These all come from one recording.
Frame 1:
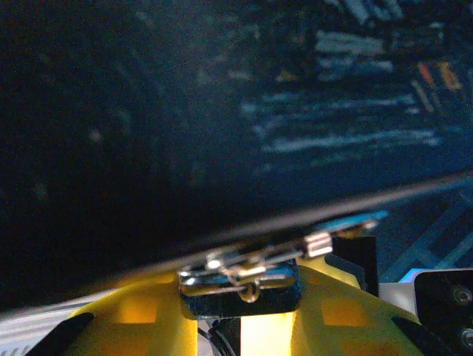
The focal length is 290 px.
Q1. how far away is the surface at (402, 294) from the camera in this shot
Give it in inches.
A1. 6.3 inches.

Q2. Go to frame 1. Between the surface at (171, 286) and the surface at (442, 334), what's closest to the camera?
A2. The surface at (171, 286).

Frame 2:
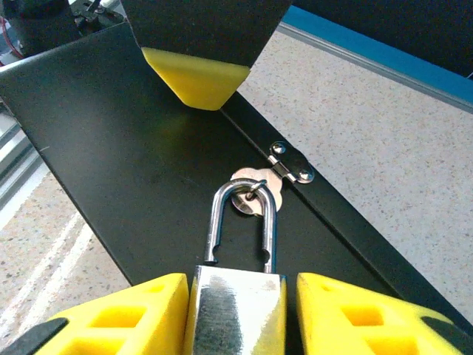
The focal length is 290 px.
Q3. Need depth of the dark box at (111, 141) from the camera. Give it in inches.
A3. 4.5 inches.

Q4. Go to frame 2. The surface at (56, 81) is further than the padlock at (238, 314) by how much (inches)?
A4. 1.9 inches.

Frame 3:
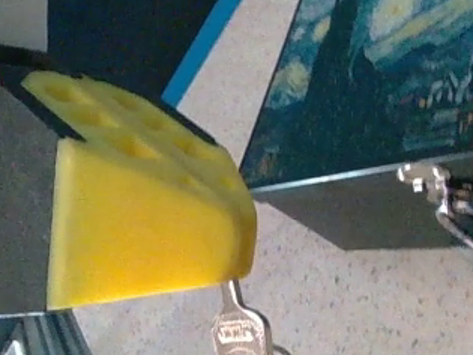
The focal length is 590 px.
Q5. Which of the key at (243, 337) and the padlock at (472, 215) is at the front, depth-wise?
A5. The key.

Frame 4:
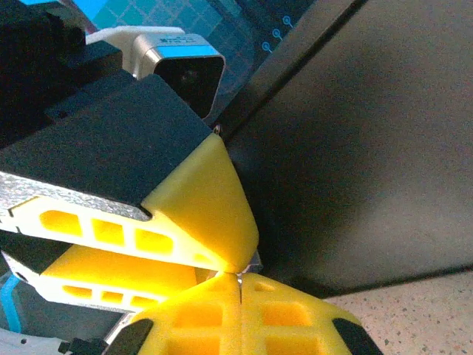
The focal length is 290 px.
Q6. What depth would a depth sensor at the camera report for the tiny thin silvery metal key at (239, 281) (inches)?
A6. 3.3 inches.

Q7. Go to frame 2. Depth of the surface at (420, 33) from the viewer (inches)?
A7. 18.7 inches.

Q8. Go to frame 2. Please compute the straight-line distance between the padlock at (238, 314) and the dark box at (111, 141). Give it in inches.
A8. 3.2 inches.

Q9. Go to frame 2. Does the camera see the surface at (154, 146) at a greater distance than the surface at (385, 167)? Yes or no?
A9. No.

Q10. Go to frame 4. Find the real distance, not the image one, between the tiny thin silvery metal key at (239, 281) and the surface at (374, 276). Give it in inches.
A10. 1.5 inches.

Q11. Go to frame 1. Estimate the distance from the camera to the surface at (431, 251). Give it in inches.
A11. 23.4 inches.

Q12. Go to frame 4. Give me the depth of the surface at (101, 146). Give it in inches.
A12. 2.6 inches.

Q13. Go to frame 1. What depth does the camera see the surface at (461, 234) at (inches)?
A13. 22.4 inches.

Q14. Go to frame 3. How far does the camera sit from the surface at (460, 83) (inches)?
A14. 9.1 inches.

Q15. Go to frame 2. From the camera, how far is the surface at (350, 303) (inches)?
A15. 2.8 inches.

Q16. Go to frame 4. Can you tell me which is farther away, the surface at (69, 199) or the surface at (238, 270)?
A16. The surface at (238, 270).

